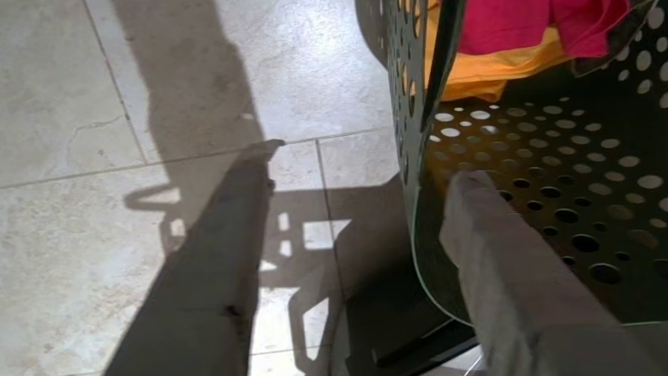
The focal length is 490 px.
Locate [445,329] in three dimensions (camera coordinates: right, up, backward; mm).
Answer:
(98, -125, -430)

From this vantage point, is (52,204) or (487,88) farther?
(52,204)

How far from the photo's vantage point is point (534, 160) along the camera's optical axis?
414 millimetres

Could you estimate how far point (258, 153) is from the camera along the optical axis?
59.4cm

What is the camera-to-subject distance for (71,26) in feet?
1.643

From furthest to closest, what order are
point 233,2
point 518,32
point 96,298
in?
point 96,298, point 233,2, point 518,32

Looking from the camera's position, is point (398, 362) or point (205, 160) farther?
point (205, 160)

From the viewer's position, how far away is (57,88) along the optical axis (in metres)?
0.538

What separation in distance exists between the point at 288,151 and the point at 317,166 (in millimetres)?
41

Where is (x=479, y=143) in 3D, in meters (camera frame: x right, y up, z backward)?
(0.128, 0.039, -0.436)

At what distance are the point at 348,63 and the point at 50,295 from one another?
0.552 meters

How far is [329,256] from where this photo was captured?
672 mm

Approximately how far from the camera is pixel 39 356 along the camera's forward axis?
2.495 feet

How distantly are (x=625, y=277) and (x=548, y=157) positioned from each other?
137 millimetres

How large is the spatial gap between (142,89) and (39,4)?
5.01 inches

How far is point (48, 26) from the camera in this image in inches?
19.67

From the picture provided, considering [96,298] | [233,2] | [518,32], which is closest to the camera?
[518,32]

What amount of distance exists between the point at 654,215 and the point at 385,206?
329 millimetres

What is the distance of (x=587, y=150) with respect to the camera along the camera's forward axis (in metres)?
0.420

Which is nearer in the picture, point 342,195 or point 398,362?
point 398,362

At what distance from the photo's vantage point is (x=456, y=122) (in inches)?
18.39

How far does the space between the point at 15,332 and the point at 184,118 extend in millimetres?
479

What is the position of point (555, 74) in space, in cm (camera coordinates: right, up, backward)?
(21.7, 11.1, -48.8)
